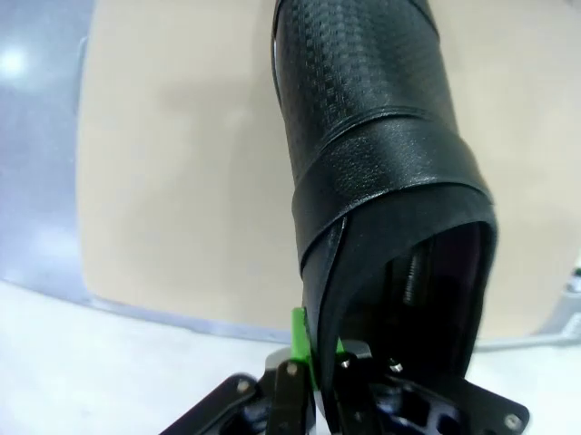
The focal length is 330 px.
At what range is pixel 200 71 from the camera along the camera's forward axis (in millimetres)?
210

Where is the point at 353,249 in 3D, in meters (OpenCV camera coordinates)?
(0.016, 0.004, 0.092)

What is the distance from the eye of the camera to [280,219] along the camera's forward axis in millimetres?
269

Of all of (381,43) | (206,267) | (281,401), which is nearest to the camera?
(281,401)

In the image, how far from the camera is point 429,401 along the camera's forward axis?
8.5 cm

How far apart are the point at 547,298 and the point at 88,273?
55.5 centimetres

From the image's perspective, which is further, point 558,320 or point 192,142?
point 558,320

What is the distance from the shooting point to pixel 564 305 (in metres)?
0.364

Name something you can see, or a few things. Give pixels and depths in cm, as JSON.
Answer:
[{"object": "shoe", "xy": [380, 171], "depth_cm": 9.3}]

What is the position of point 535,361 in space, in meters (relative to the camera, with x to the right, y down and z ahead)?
(0.394, 0.207, 0.414)

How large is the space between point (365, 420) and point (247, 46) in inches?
9.11

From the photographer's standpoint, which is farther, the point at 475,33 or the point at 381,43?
the point at 475,33

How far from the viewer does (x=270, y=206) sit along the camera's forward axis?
263 mm

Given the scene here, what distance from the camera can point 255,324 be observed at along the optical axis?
0.318 metres

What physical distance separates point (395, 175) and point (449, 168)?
20mm

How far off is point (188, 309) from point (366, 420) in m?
0.258

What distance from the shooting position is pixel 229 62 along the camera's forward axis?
20.9 centimetres

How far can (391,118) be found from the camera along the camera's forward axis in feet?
0.332
